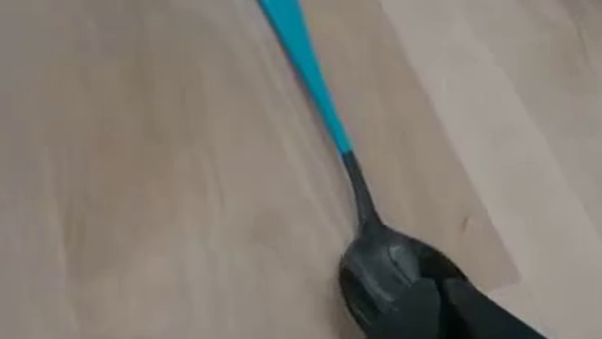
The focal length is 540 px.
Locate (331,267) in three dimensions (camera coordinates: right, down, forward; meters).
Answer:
(0.011, 0.032, 0.175)

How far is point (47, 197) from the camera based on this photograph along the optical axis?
17.5cm

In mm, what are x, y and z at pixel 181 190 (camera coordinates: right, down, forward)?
(-38, 7, 183)

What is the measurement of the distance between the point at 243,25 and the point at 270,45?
0.014 meters

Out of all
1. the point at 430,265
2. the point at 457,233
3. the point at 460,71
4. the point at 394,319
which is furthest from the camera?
the point at 460,71

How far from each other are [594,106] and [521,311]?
12.4cm

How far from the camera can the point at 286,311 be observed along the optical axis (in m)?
0.165

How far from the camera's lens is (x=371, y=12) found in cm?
25.1

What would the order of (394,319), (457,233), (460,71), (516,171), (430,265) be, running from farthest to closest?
(460,71) → (516,171) → (457,233) → (430,265) → (394,319)

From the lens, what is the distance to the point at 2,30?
0.682 feet

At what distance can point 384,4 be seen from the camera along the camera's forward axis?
25.6cm

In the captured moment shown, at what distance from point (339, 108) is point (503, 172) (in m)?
0.072

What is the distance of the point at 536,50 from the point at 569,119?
1.76 inches

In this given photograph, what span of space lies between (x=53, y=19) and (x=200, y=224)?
100 millimetres

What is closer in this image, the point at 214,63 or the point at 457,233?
the point at 457,233

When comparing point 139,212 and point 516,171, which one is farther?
point 516,171

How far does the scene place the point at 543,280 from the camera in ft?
0.603

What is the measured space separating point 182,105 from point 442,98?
0.106 m

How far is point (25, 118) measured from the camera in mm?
190

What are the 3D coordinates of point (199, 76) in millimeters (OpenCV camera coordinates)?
(-37, -34, 212)

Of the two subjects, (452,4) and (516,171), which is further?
(452,4)

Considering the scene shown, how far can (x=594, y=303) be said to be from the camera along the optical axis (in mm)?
181

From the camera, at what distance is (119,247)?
17.0 cm
